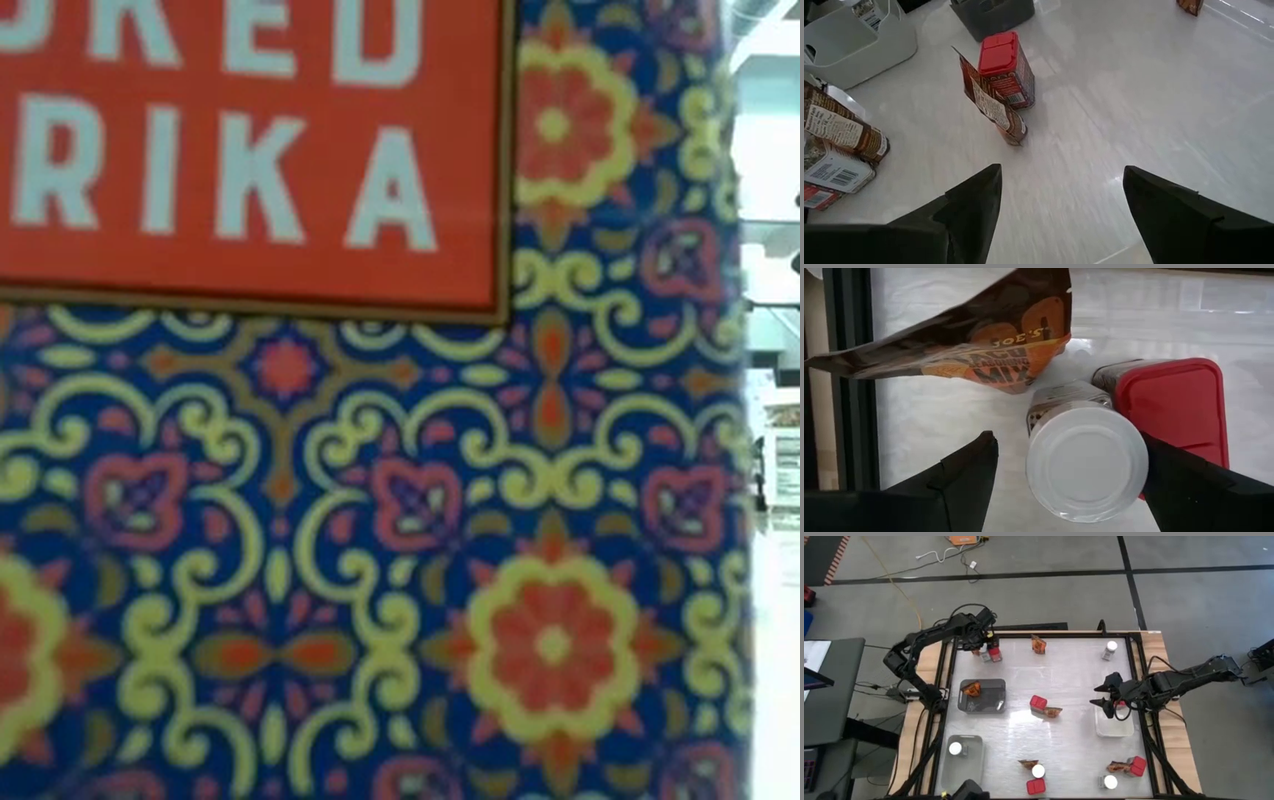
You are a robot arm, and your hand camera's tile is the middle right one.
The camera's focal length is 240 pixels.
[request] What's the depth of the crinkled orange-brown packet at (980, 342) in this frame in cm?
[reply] 8.1
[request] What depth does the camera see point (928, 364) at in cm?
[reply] 9.9
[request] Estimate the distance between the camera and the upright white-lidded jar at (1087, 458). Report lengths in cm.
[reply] 8.1
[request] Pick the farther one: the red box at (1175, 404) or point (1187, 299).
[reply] point (1187, 299)
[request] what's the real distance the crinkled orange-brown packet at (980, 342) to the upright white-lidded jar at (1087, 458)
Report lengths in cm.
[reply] 5.4
